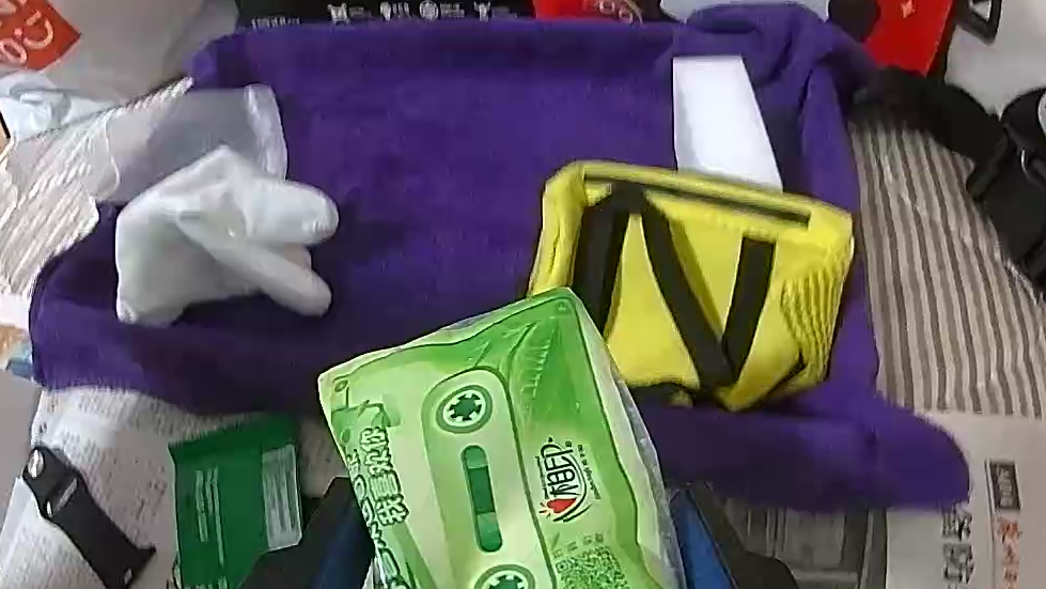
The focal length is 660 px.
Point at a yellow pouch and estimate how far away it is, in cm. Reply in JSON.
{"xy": [700, 285], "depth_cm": 20.6}
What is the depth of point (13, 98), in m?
0.381
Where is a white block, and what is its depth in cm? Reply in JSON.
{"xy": [721, 114], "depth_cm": 23.3}
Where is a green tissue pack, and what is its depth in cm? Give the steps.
Pixel: (508, 520)
Opposite edges: (374, 574), (665, 491)
Span in pixels = sqrt((665 - 374)^2 + (574 - 491)^2) = 303 px
Physical span: about 4.9 cm
Distance = focal length * physical span / span in pixels = 660 * 4.9 / 303 = 10.7 cm
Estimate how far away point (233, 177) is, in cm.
24.0
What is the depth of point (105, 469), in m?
0.236
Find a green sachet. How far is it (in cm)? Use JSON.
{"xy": [235, 498], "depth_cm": 21.8}
